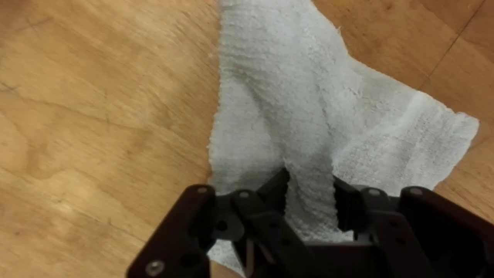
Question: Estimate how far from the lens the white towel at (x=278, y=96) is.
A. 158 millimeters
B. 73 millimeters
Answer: A. 158 millimeters

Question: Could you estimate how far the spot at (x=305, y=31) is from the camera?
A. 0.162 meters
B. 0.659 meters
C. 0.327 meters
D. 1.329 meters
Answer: A. 0.162 meters

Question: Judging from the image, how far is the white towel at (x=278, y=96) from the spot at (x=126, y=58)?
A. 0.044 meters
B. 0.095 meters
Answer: B. 0.095 meters

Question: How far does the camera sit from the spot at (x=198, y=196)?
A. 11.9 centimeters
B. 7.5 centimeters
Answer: A. 11.9 centimeters

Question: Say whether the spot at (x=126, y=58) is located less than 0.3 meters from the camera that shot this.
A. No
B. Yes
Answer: B. Yes

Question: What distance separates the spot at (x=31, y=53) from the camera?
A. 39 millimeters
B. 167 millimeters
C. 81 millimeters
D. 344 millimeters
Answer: B. 167 millimeters

